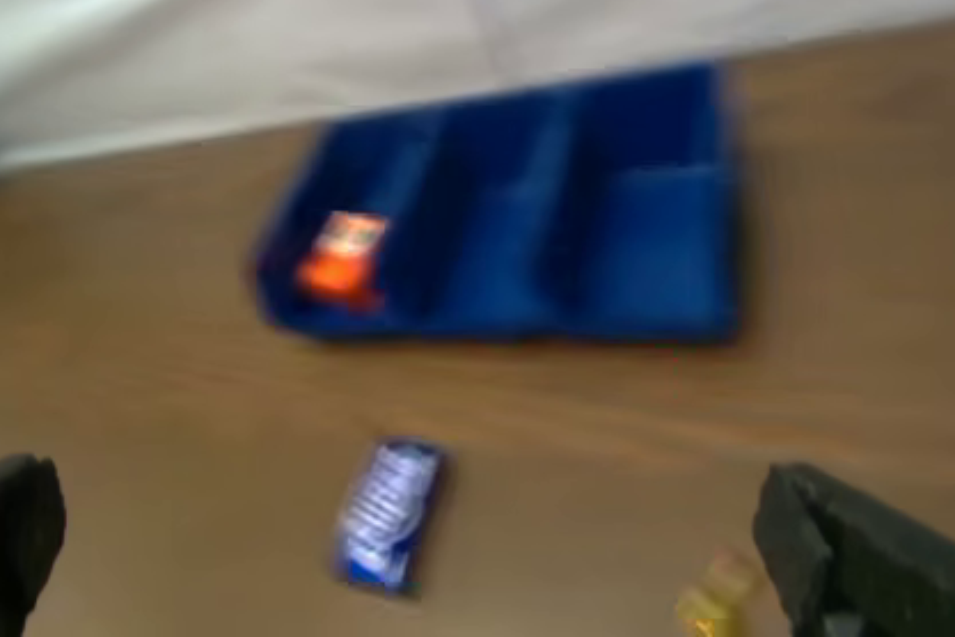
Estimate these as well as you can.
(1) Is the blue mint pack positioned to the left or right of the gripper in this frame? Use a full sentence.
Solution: Compared with the jaws, the blue mint pack is off to the left.
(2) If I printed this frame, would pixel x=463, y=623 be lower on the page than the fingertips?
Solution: Yes.
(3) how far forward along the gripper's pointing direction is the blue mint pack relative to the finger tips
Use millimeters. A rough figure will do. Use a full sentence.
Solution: The approach depth from the fingertips to the blue mint pack is about 202 millimeters.
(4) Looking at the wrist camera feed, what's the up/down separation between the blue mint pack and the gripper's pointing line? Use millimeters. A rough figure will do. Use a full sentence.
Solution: Viewed through the wrist-mounted camera, the blue mint pack is displaced vertically from the gripper's boresight by 238 millimeters down.
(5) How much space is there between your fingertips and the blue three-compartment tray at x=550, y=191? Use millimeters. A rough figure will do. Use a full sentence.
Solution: The distance separating the blue three-compartment tray from the fingertips is 341 millimeters.
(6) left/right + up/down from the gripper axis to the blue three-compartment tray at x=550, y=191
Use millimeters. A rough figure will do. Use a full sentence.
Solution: To line the gripper up with the blue three-compartment tray at x=550, y=191 in its own frame, it should move 70 millimeters right and 109 millimeters down.
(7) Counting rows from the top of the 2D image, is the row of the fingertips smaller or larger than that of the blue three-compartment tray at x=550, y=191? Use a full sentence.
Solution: The row number is larger for the fingertips.
